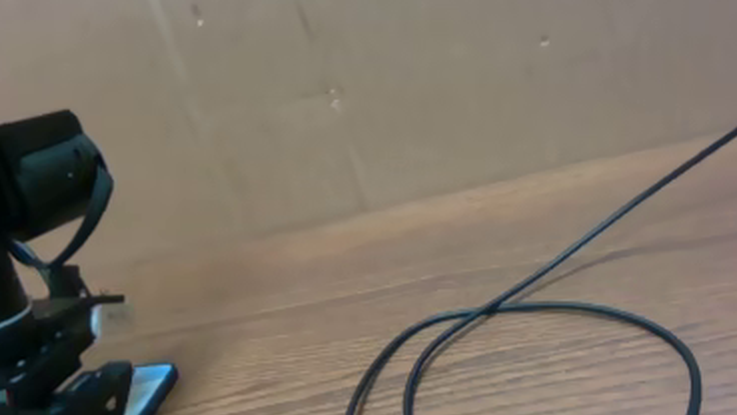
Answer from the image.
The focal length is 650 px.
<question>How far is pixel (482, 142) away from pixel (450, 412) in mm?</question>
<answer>about 308 mm</answer>
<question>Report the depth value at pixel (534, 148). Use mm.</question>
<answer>about 601 mm</answer>
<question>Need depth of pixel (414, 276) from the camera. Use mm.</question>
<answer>about 502 mm</answer>
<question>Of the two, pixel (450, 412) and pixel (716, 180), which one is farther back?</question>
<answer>pixel (716, 180)</answer>
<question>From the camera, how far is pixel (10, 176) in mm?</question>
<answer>about 353 mm</answer>
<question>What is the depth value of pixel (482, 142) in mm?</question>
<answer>about 606 mm</answer>
